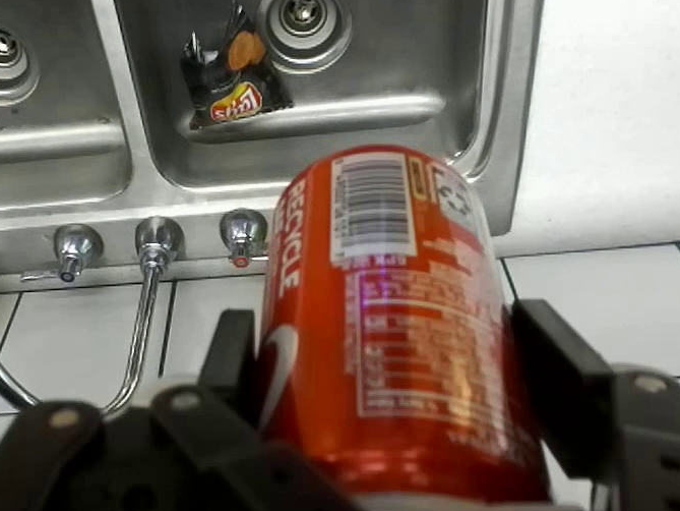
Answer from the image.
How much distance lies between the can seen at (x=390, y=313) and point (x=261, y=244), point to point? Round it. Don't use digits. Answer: Seventy-five centimetres
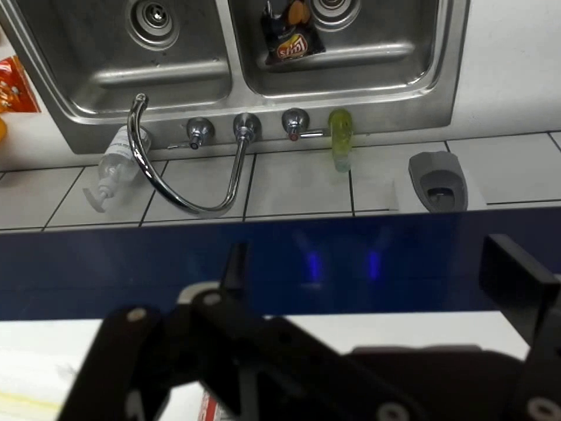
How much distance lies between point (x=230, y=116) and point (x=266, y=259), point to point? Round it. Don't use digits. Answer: Sixty-seven centimetres
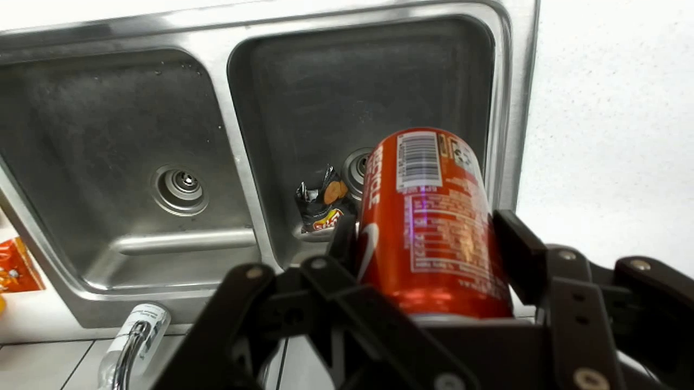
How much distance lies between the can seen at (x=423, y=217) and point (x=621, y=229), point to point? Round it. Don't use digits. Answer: Sixty-seven centimetres
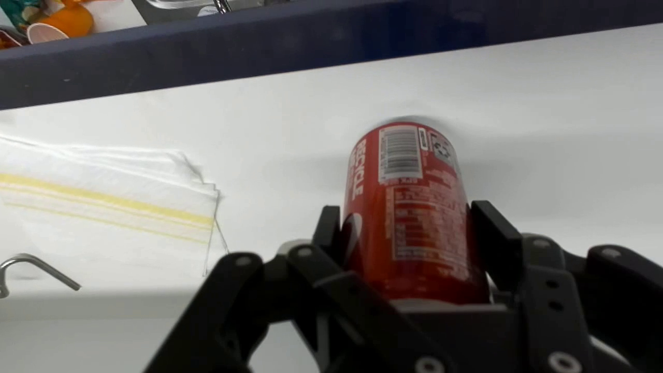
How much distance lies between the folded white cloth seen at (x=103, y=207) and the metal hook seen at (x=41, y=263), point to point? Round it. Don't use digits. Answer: Fifteen centimetres
